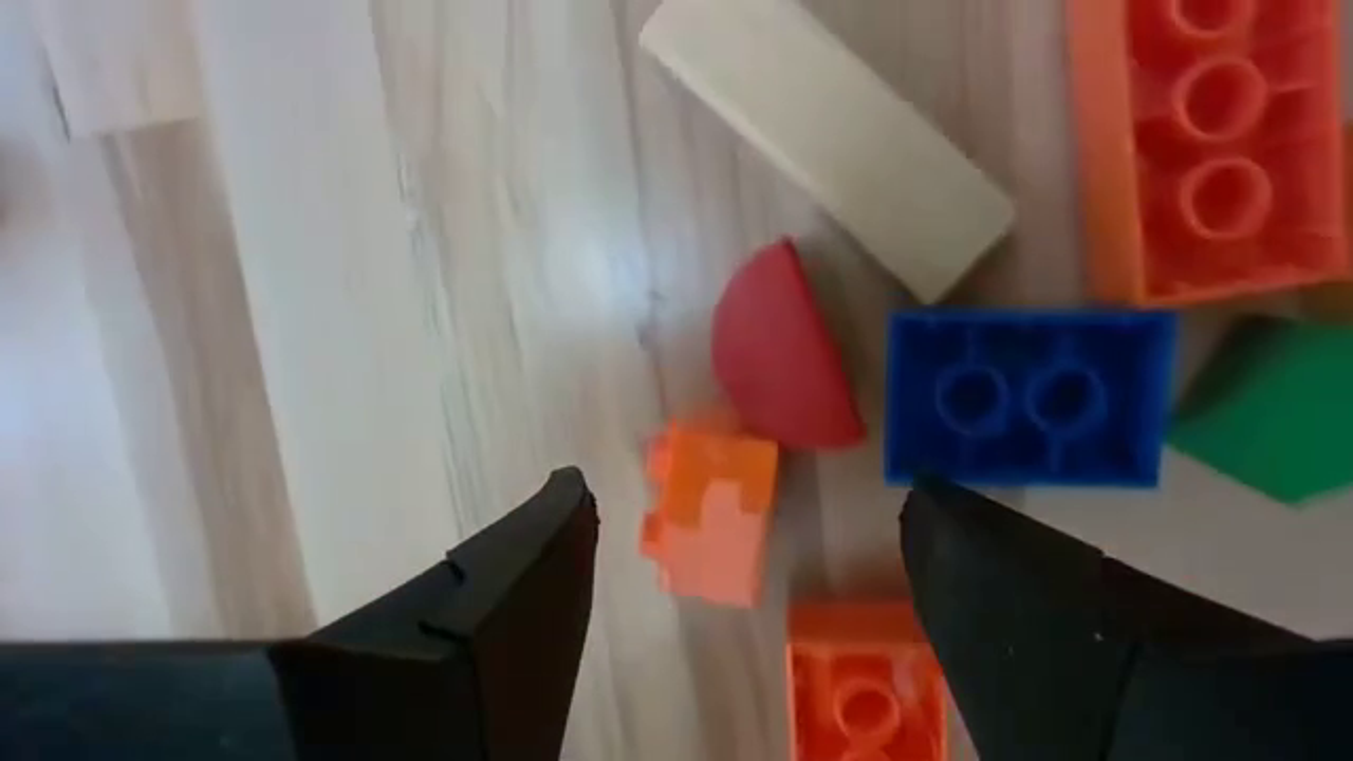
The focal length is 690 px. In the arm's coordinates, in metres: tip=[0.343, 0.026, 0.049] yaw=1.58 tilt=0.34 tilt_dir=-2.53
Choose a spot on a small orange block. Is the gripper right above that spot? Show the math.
Small orange block: at (709, 525)
Spot straight below the gripper: (752, 490)
Offset right in the image ≈ -0.007 m
Offset up in the image ≈ -0.006 m
Image right, in the arm's axes = (cos(yaw), sin(yaw)) = (cos(1.58), sin(1.58)) = (-0.009, 1.000)
Image up, in the arm's axes = (-sin(yaw), cos(yaw)) = (-1.000, -0.009)
Move = offset right × image right + offset up × image up = -0.007 × (-0.009, 1.000) + (-0.006) × (-1.000, -0.009) = (0.006, -0.007) m
New position = tip + move = (0.343, 0.026) + (0.006, -0.007) = (0.349, 0.019) m
Length of the move = √(0.006² + (-0.007)²) = 0.009 m
Lined up (within 0.02 m)? 0.009 < 0.02, so yes
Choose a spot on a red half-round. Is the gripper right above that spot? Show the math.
Red half-round: at (781, 349)
Spot straight below the gripper: (752, 490)
Offset right in the image ≈ 0.005 m
Offset up in the image ≈ 0.025 m
Image right, in the arm's axes = (cos(yaw), sin(yaw)) = (cos(1.58), sin(1.58)) = (-0.009, 1.000)
Image up, in the arm's axes = (-sin(yaw), cos(yaw)) = (-1.000, -0.009)
Move = offset right × image right + offset up × image up = 0.005 × (-0.009, 1.000) + 0.025 × (-1.000, -0.009) = (-0.025, 0.005) m
New position = tip + move = (0.343, 0.026) + (-0.025, 0.005) = (0.318, 0.031) m
Length of the move = √((-0.025)² + 0.005²) = 0.025 m
Lined up (within 0.02 m)? 0.025 ≥ 0.02, so no
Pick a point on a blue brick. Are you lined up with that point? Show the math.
Blue brick: at (1030, 396)
Spot straight below the gripper: (752, 490)
Offset right in the image ≈ 0.048 m
Offset up in the image ≈ 0.017 m
Image right, in the arm's axes = (cos(yaw), sin(yaw)) = (cos(1.58), sin(1.58)) = (-0.009, 1.000)
Image up, in the arm's axes = (-sin(yaw), cos(yaw)) = (-1.000, -0.009)
Move = offset right × image right + offset up × image up = 0.048 × (-0.009, 1.000) + 0.017 × (-1.000, -0.009) = (-0.017, 0.048) m
New position = tip + move = (0.343, 0.026) + (-0.017, 0.048) = (0.326, 0.074) m
Length of the move = √((-0.017)² + 0.048²) = 0.051 m
Lined up (within 0.02 m)? 0.051 ≥ 0.02, so no
